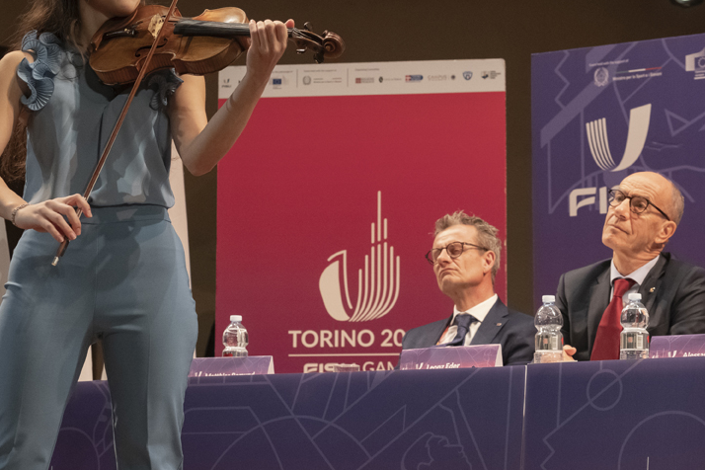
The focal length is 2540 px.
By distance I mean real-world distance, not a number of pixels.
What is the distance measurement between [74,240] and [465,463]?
174cm

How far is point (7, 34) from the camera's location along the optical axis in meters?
11.8

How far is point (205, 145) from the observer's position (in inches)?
151

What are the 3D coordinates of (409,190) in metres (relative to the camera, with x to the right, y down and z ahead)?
(0.20, -0.16, 8.97)

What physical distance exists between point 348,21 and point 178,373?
9318 millimetres

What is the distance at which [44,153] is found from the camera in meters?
3.92

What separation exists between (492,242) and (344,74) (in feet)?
3.77

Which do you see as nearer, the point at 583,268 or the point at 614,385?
the point at 614,385

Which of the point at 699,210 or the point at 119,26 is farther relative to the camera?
the point at 699,210

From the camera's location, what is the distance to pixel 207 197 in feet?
40.4

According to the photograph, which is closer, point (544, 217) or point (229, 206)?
point (544, 217)

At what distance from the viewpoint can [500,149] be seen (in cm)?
887

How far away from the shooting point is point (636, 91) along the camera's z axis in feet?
24.2

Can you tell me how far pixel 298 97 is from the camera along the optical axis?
904 cm

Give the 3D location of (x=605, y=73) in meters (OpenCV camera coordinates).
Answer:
(0.75, -0.48, 7.52)

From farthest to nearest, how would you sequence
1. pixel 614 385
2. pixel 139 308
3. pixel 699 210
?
pixel 699 210 > pixel 614 385 > pixel 139 308

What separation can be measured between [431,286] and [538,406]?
3.60 m

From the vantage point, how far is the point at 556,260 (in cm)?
752

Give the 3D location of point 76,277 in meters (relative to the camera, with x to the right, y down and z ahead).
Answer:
(-0.40, 0.06, 3.67)

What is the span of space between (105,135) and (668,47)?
3700 millimetres

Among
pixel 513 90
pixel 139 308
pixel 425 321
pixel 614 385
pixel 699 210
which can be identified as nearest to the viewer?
pixel 139 308

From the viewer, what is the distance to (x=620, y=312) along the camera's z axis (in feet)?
23.0

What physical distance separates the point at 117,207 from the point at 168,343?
9.7 inches
